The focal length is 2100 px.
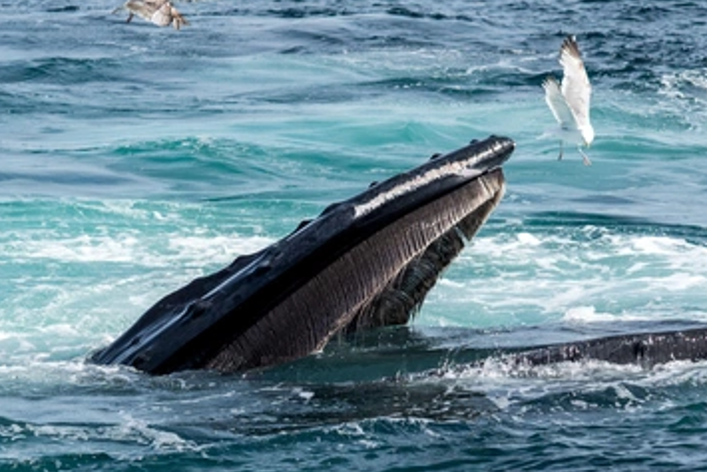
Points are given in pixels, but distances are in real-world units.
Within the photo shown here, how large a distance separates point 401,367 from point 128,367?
6.42ft

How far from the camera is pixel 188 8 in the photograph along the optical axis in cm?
4027

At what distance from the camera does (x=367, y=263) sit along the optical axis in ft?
46.5

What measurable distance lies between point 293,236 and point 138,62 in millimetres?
20300

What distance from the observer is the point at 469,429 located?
14.7m

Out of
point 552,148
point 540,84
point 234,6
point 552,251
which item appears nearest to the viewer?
point 552,251

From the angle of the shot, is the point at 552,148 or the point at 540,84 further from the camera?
the point at 540,84

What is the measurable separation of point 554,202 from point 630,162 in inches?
106

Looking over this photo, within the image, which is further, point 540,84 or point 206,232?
point 540,84

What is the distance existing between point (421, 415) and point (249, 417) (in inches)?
48.4

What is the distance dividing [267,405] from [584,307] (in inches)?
211

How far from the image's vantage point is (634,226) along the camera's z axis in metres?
23.1

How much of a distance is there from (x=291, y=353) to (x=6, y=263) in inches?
281

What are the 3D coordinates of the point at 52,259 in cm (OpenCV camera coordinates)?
(-302, 24, 2104)

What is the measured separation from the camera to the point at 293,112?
1164 inches

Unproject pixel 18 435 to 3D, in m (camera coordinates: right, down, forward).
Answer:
(-2.35, 1.40, 14.76)

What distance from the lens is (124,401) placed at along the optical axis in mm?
14948

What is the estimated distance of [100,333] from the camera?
1796 cm

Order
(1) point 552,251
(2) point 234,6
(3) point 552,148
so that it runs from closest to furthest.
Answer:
(1) point 552,251, (3) point 552,148, (2) point 234,6

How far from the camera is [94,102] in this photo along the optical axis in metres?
30.8

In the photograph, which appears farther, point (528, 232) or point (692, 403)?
point (528, 232)

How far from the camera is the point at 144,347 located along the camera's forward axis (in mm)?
14812

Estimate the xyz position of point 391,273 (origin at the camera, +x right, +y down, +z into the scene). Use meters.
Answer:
(0.25, 0.25, 14.25)
